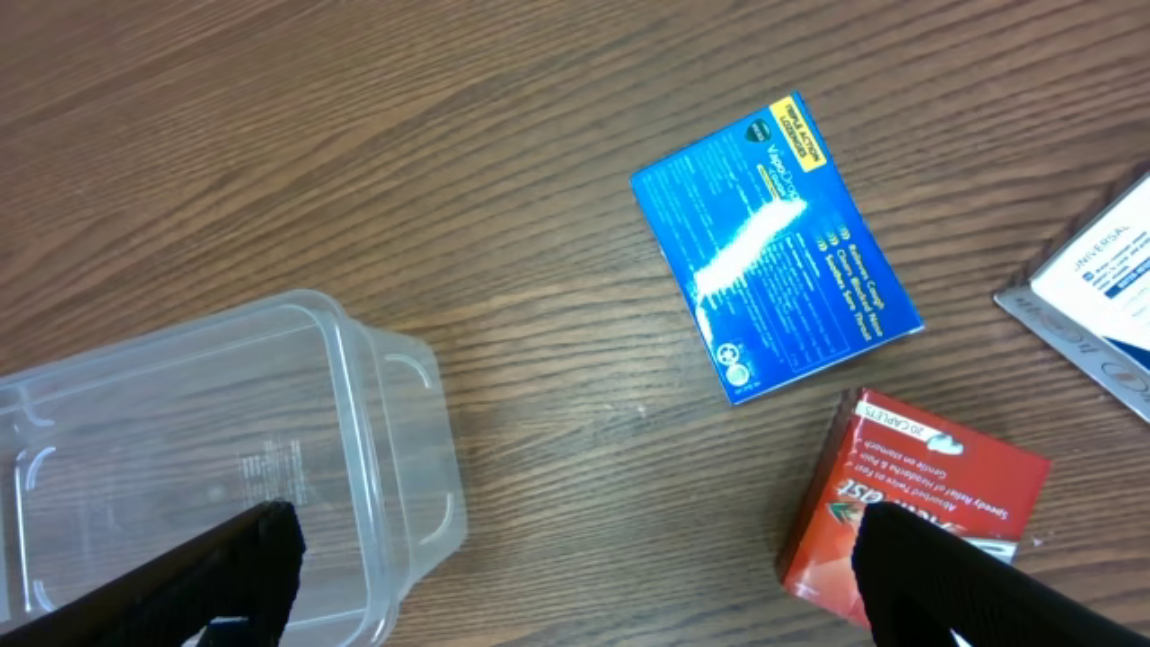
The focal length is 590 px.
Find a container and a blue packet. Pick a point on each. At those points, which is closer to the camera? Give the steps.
Container: pixel (265, 403), depth ≈ 33.0 cm
Blue packet: pixel (796, 295), depth ≈ 24.1 cm
Depths: 24.1 < 33.0
Answer: blue packet
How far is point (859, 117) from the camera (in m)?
0.272
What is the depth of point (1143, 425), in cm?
23.4
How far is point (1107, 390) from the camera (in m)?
0.237
